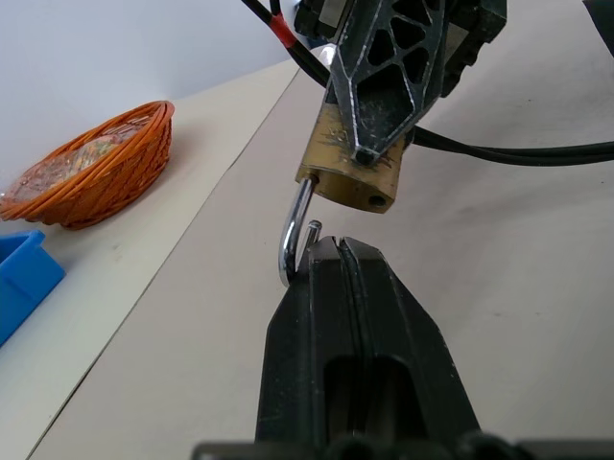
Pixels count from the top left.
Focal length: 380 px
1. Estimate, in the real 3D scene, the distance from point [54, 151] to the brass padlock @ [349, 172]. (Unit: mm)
Just about 720 mm.
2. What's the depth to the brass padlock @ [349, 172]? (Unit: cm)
Its depth is about 8.5 cm.
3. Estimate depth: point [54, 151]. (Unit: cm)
It's about 64.0 cm away.
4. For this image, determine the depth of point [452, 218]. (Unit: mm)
Depth: 235 mm.
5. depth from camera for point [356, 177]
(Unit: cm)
It's roughly 8.5 cm from the lens.
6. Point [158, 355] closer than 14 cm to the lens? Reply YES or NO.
NO
